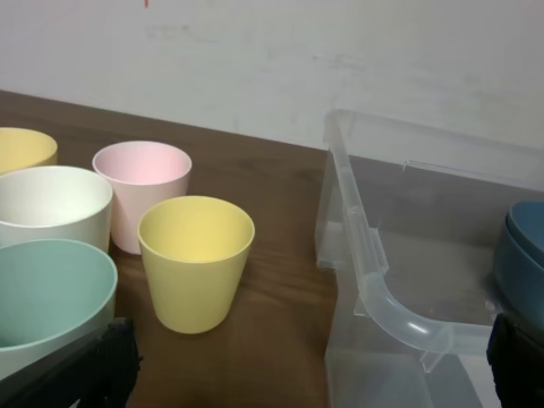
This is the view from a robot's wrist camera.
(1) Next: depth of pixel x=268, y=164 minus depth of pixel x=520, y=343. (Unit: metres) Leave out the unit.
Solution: 0.471
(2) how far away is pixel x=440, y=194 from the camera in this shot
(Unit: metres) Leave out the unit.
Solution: 0.392
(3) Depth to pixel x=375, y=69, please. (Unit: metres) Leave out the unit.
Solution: 0.539
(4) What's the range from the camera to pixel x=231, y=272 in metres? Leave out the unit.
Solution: 0.255
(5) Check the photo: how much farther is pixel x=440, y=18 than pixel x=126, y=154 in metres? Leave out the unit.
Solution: 0.146
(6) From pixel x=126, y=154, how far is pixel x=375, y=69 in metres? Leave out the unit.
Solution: 0.379
